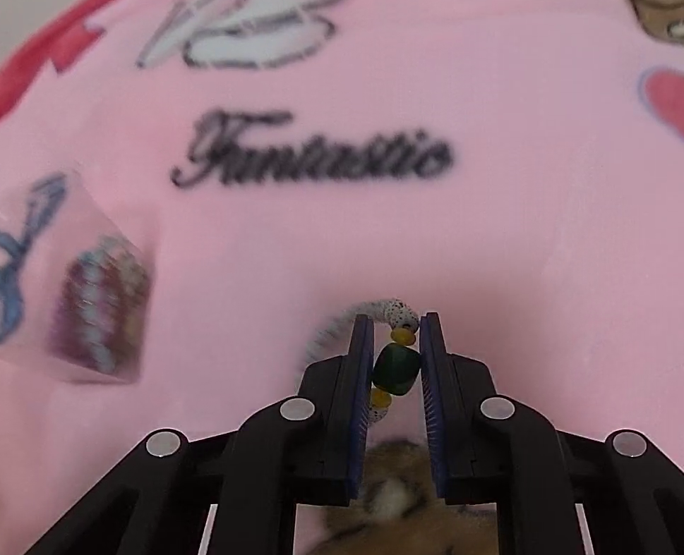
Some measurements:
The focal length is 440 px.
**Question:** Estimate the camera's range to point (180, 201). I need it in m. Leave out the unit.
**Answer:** 0.238

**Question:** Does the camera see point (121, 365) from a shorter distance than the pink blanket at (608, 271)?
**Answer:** nope

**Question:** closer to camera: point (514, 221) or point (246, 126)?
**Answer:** point (514, 221)

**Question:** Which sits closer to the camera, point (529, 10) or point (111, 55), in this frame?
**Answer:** point (529, 10)

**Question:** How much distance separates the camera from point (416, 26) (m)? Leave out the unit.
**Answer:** 0.245

